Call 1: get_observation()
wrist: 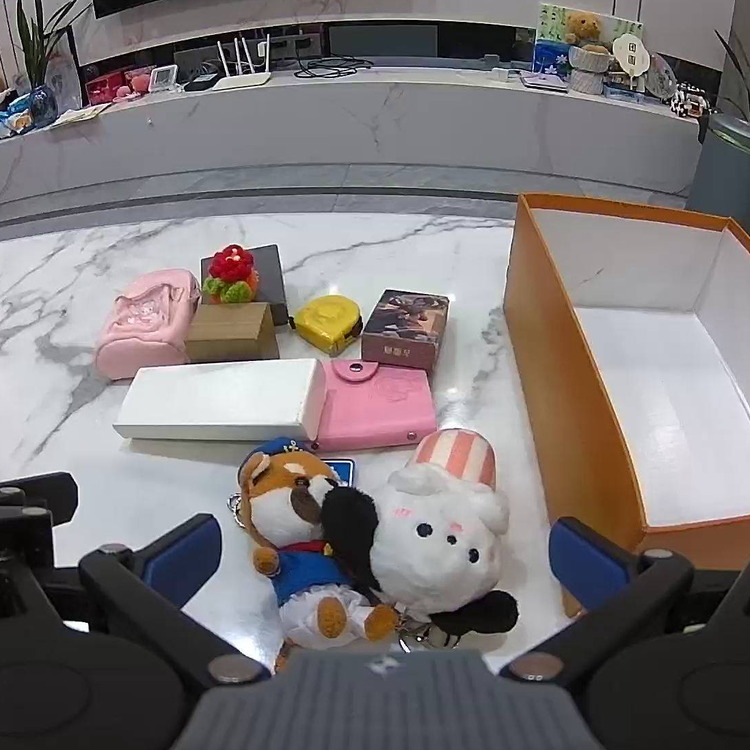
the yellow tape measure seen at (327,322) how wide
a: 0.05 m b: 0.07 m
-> a
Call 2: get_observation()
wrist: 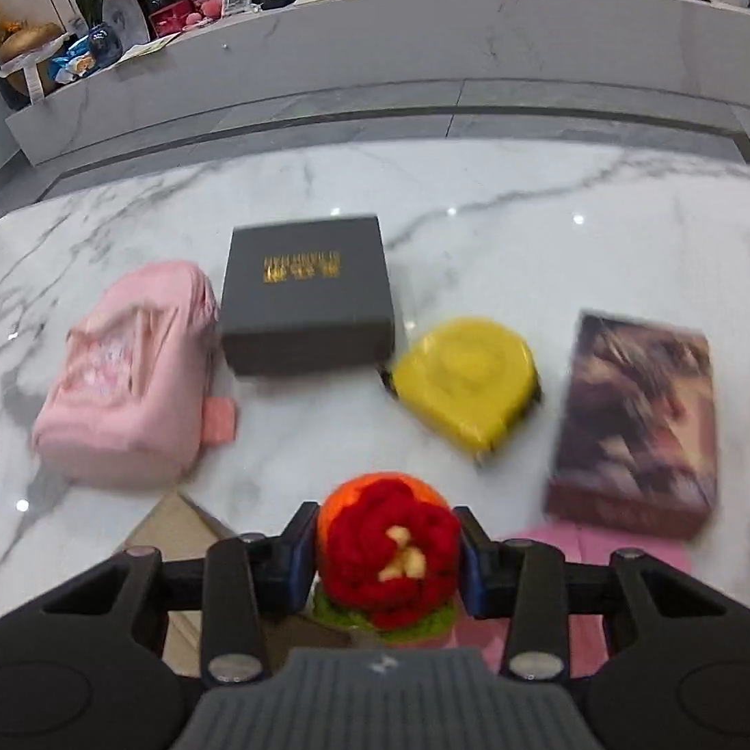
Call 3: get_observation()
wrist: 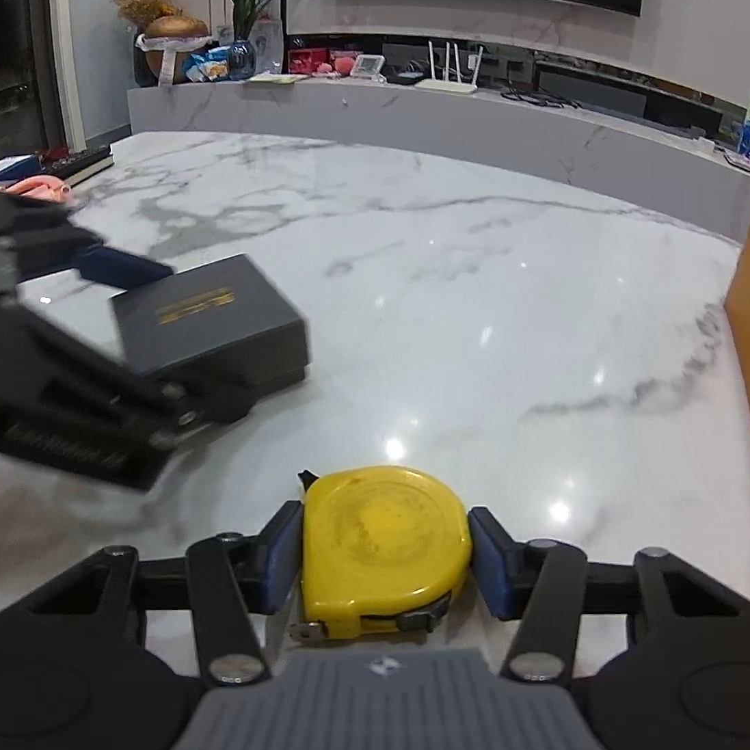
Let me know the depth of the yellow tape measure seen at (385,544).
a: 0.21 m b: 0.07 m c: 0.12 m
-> c
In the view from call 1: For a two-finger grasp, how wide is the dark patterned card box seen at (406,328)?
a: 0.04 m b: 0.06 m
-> b
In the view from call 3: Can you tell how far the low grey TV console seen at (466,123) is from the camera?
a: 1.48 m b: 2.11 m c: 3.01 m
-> a
